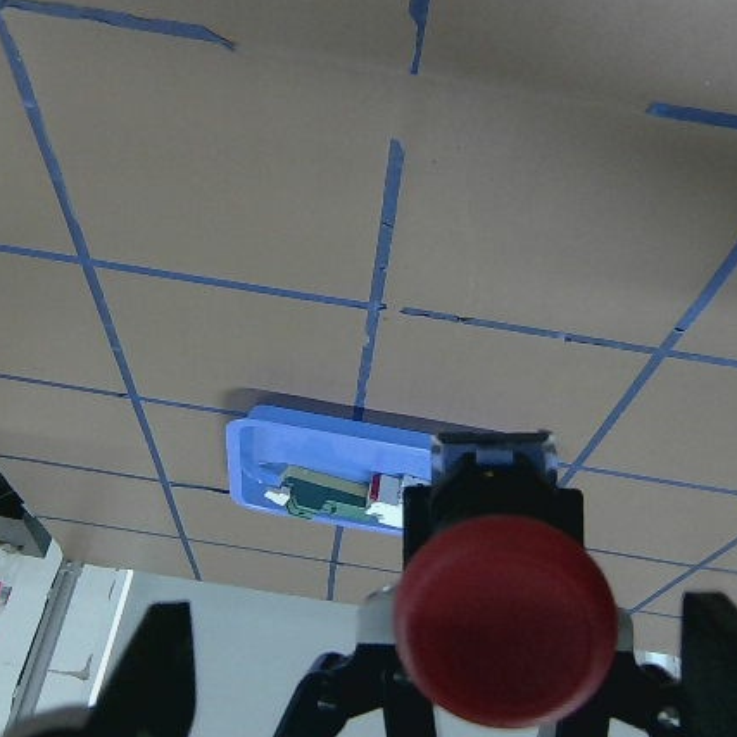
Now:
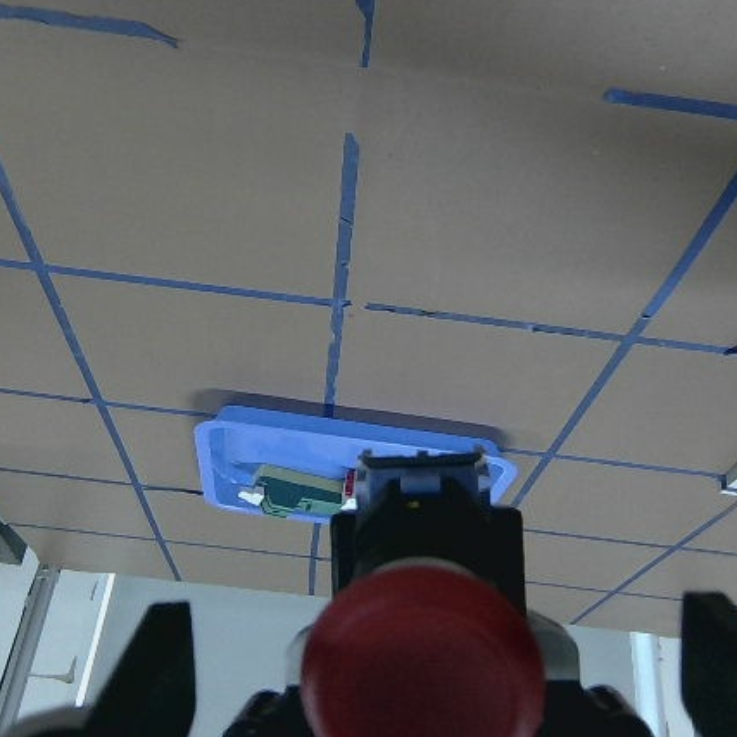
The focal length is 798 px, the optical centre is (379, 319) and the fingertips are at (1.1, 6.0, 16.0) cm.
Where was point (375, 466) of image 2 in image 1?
[448, 442]
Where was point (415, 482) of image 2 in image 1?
[489, 455]
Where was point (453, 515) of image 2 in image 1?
[525, 485]
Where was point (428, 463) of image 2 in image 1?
[500, 439]
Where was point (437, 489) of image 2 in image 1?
[510, 462]
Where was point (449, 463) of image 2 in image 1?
[520, 440]
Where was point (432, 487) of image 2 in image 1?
[505, 460]
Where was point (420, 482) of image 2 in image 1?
[494, 455]
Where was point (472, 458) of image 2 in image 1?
[540, 437]
